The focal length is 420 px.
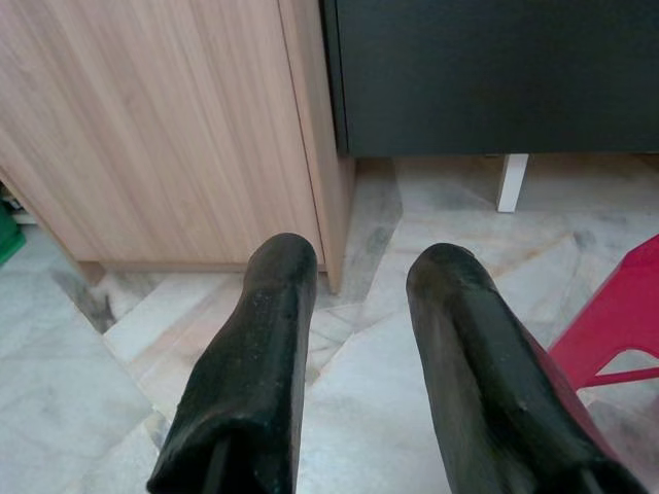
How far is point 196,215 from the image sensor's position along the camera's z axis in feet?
2.424

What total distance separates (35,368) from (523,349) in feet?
3.199

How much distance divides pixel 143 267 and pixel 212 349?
0.919m

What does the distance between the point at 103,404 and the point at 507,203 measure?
0.914 m

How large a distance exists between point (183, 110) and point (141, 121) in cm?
7.5

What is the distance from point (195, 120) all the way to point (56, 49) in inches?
7.69

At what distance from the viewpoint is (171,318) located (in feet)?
2.766

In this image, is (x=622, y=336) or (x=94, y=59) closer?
(x=622, y=336)

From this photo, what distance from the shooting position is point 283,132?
0.597 metres

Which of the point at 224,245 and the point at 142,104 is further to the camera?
the point at 224,245

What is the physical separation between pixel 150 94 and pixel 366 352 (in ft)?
1.778

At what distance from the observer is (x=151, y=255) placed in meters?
0.834

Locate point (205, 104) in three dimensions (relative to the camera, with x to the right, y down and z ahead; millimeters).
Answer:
(-181, -203, 579)

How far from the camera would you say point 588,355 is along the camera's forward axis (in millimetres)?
371

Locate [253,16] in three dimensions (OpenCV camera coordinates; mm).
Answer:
(-96, -275, 487)

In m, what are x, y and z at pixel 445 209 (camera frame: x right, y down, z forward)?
(0.266, -0.095, 1.000)

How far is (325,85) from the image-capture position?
68.5 centimetres

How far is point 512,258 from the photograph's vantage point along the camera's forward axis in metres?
0.866

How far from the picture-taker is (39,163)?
695mm

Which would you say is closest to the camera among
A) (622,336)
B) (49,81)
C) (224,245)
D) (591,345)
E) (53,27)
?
(622,336)

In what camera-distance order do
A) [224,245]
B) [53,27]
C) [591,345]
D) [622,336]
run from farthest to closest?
[224,245], [53,27], [591,345], [622,336]

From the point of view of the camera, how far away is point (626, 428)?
2.022ft

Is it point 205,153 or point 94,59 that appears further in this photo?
point 205,153
